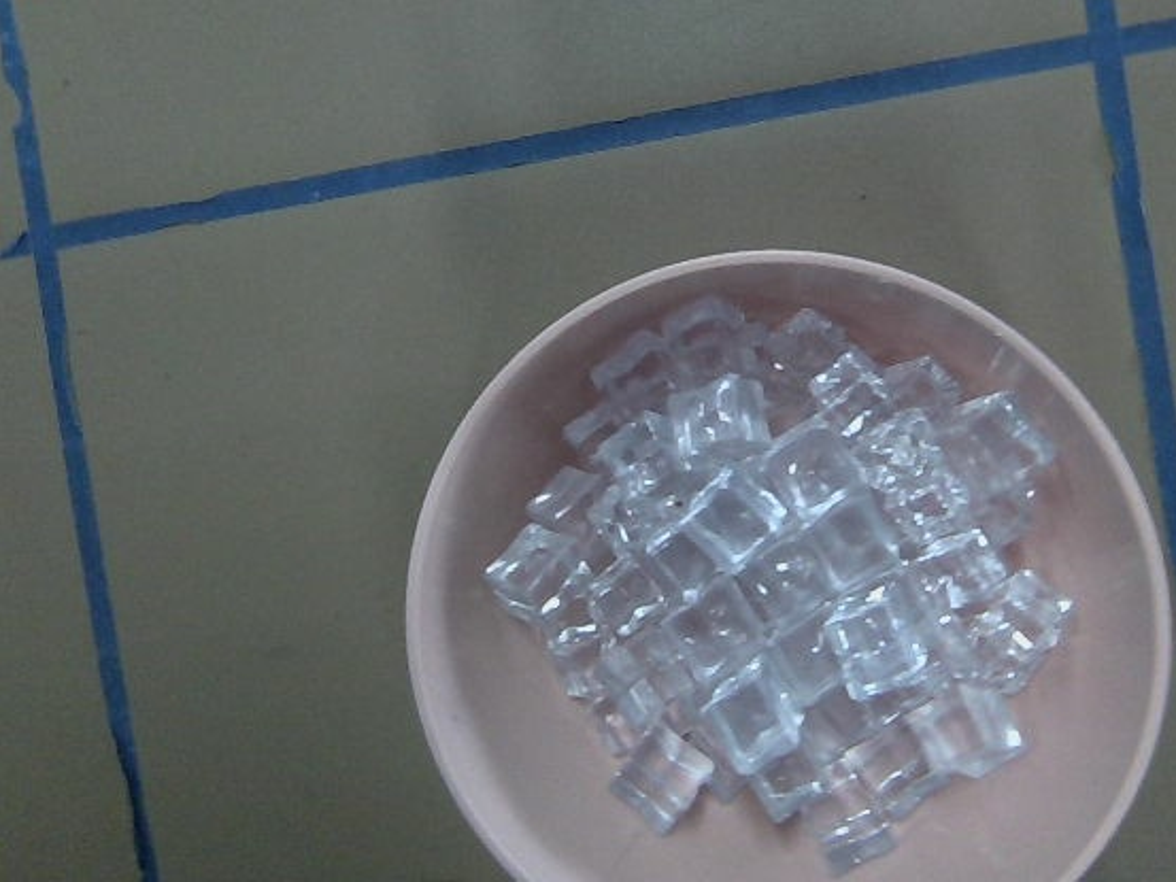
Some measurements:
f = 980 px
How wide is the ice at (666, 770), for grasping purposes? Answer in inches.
I'd put it at 1.0 inches.
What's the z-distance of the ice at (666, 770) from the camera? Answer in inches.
Around 12.6 inches.
